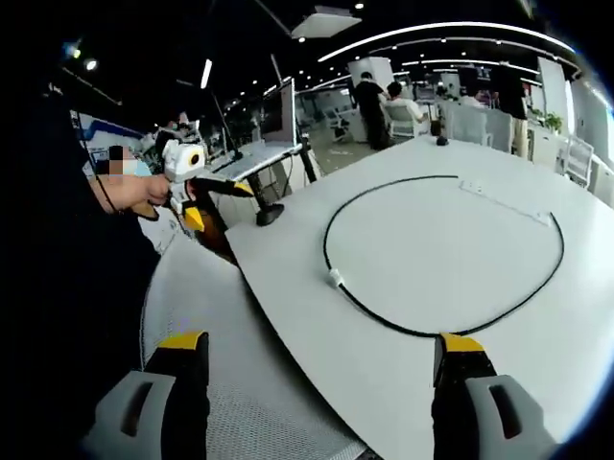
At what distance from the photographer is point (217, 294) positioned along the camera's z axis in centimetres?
33.6

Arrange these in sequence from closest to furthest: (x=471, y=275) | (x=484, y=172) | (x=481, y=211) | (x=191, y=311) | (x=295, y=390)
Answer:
(x=295, y=390)
(x=471, y=275)
(x=191, y=311)
(x=481, y=211)
(x=484, y=172)

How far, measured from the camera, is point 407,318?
226 mm

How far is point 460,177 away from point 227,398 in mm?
633

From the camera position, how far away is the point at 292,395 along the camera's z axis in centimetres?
18.8

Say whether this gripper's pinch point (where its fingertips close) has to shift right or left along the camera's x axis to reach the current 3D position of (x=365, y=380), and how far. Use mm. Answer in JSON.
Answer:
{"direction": "right", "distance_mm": 52}

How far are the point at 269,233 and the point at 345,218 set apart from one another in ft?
0.599

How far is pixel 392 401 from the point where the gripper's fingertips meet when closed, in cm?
14.0

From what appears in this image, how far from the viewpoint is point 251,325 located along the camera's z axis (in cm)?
28.6

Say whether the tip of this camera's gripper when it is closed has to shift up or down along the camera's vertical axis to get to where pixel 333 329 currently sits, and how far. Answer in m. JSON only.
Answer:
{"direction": "down", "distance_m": 0.058}

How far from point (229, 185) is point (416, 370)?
42.6cm

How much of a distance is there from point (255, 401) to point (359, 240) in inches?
12.00

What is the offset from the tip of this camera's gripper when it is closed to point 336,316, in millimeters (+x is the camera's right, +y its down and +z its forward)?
(25, 46, 136)

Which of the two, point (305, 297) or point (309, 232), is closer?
point (305, 297)

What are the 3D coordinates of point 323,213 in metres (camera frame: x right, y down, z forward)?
(0.020, -0.057, 0.469)

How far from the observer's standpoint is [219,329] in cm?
26.4

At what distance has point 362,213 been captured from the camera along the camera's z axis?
42.5cm

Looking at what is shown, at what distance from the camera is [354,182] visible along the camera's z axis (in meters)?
0.544

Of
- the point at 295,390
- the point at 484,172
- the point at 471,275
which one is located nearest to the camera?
the point at 295,390

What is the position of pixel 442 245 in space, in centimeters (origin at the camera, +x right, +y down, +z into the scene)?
(21.2, 1.3, 29.1)

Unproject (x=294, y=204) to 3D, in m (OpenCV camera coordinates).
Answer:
(-0.057, -0.090, 0.544)

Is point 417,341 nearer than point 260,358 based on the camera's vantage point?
Yes

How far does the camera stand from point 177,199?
288 millimetres

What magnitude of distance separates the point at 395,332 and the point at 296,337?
0.427 ft

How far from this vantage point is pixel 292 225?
46.9cm

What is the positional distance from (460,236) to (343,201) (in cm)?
28.0

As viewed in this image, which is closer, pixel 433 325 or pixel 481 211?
pixel 433 325
